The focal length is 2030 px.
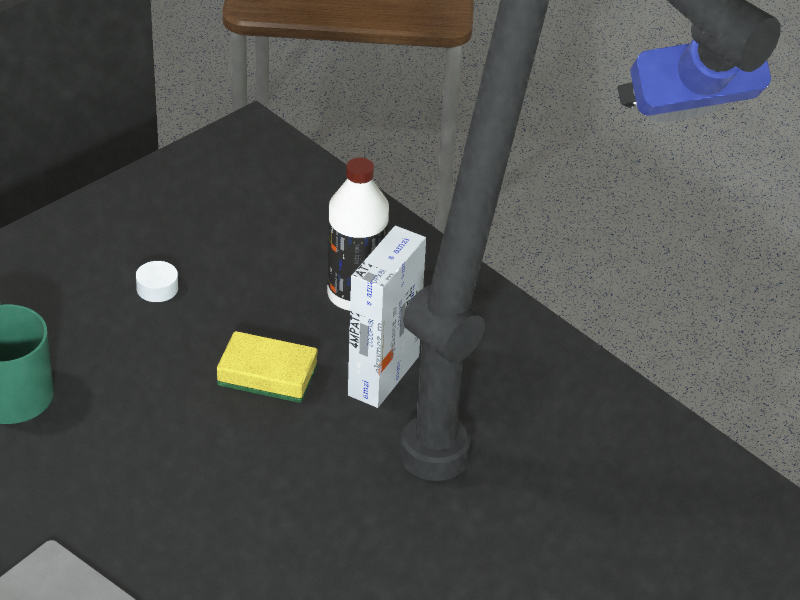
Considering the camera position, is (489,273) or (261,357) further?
(489,273)

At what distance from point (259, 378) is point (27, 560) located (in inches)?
13.17

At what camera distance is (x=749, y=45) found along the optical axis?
72.79 inches

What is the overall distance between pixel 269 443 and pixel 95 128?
781 mm

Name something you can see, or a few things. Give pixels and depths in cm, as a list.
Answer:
- cylinder (157, 281): 232.0 cm
- box (383, 314): 212.2 cm

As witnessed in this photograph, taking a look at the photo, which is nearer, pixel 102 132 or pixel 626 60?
pixel 102 132

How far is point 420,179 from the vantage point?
3.958 m

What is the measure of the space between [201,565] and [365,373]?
289 millimetres

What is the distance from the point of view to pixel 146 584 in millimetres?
2017

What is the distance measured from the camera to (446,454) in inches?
83.31

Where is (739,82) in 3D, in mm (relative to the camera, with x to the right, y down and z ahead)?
(338, -216, 2019)

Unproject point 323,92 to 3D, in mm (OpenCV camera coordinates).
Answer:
(-157, -425, 4157)

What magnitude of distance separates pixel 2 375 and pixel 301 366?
32.2cm

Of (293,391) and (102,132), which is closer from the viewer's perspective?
(293,391)

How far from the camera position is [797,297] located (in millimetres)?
3742

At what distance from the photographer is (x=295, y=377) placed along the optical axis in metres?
2.203

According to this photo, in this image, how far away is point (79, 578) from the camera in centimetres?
200.4

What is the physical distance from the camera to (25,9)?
2580mm
